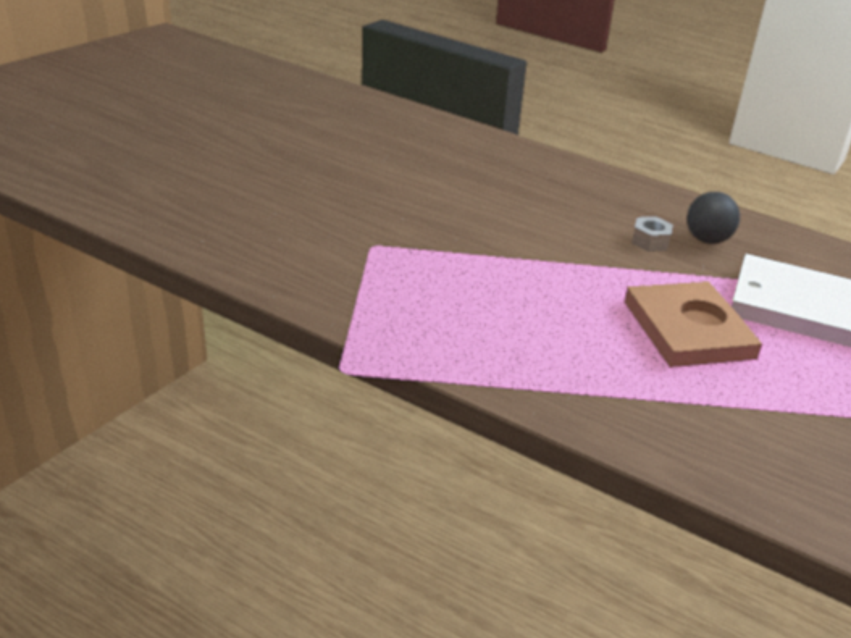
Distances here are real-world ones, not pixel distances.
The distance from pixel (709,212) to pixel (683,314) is 155 mm.
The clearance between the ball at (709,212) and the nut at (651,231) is 17 mm.
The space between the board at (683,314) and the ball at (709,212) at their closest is 94 mm.
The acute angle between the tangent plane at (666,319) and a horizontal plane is 0 deg.
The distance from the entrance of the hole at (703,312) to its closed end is 13 mm.
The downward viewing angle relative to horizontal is 33 deg.
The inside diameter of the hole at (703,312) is 44 mm.
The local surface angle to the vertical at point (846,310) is 90 deg.
